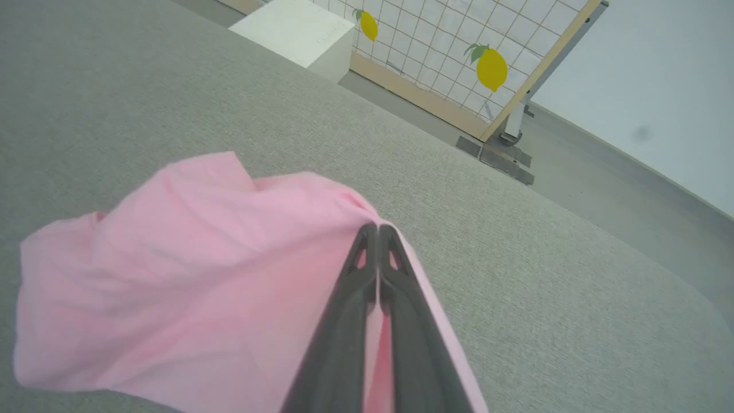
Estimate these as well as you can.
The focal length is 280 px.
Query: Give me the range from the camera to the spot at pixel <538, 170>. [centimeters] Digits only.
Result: 76
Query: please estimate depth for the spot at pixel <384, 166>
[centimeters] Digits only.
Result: 28
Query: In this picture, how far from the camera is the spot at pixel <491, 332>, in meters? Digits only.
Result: 0.23
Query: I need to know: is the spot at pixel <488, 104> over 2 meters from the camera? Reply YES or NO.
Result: NO.
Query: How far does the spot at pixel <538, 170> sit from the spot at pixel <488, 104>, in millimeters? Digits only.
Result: 236
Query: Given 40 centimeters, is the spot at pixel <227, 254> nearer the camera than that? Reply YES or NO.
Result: YES.
